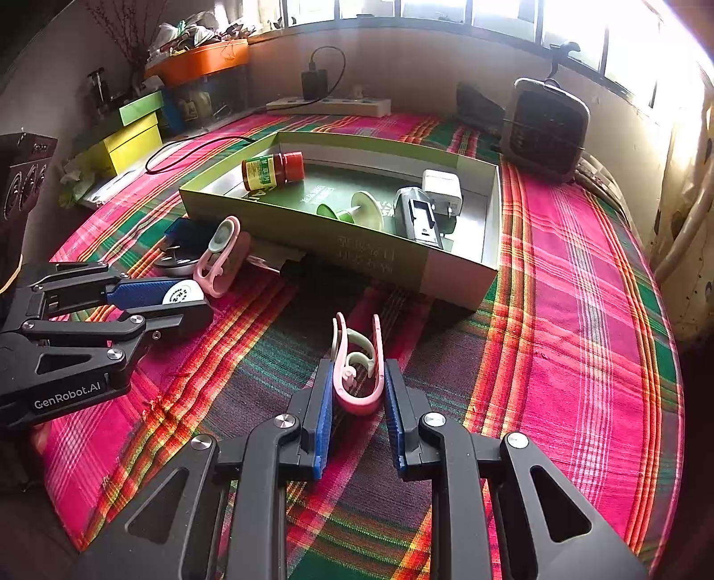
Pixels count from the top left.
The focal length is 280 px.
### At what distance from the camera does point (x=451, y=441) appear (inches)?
2.6 inches

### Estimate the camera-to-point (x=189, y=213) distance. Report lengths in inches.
7.7 inches

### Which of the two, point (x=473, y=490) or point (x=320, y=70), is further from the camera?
point (x=320, y=70)

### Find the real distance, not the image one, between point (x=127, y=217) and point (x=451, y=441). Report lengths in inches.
15.2 inches

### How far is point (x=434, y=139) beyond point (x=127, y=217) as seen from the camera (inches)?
3.7 inches

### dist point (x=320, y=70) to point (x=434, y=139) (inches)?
11.6 inches

